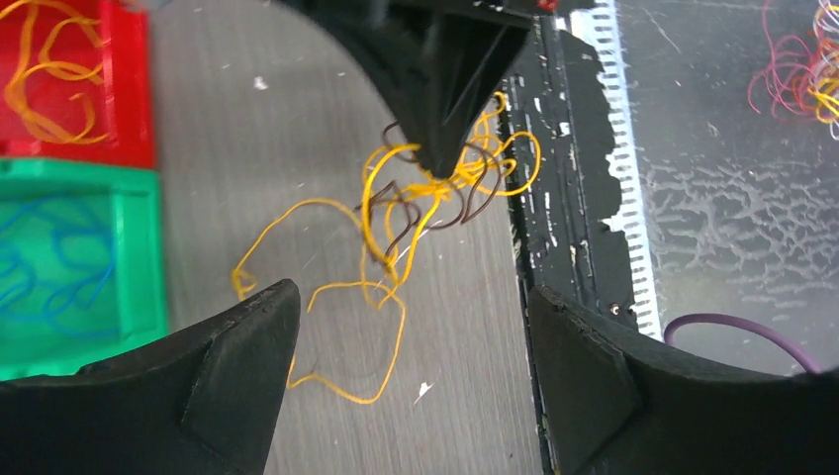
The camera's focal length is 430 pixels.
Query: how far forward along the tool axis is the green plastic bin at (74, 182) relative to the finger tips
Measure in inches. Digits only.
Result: 4.1
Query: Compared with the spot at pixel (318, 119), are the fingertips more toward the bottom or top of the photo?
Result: bottom
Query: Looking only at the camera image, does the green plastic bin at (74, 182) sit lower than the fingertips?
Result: no
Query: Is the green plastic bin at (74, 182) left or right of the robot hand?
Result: left
